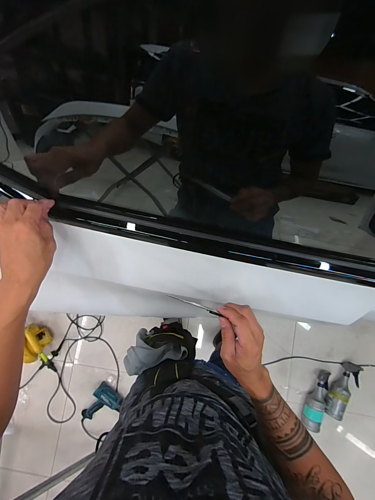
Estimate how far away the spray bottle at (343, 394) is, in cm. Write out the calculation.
Edge pixels: (355, 364), (329, 416)
Real size: about 32.2 cm
Size in pixels = sqrt((355 - 329)^2 + (416 - 364)^2) = 58 px
Focal length: about 240 px
Depth = focal length * real size / size in pixels = 240 * 32.2 / 58 = 133.2 cm
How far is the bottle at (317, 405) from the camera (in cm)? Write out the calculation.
Edge pixels: (323, 369), (308, 430)
Real size: about 34.7 cm
Size in pixels = sqrt((323 - 308)^2 + (430 - 369)^2) = 63 px
Depth = focal length * real size / size in pixels = 240 * 34.7 / 63 = 132.2 cm
